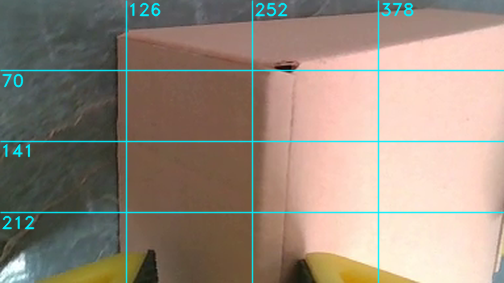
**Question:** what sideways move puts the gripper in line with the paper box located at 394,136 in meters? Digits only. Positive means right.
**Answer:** 0.04

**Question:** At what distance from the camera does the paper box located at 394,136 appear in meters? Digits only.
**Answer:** 0.11

